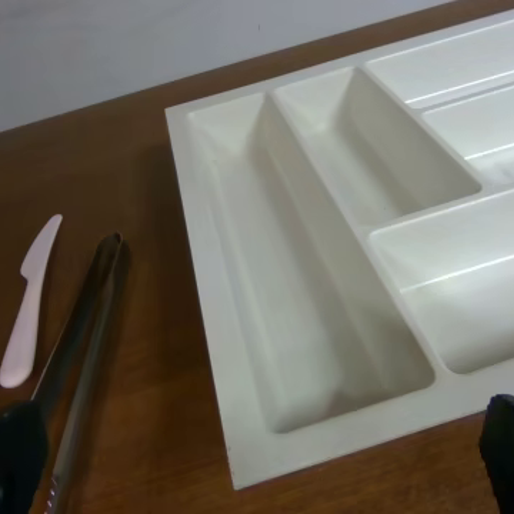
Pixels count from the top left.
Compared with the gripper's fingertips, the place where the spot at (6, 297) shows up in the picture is higher.
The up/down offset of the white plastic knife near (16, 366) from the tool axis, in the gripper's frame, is 4.6 inches down.
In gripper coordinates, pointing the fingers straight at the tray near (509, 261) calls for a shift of 5.8 inches right and 2.1 inches down.
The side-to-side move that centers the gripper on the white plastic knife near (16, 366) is 6.2 inches left.
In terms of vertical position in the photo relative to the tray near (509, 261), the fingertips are further down.
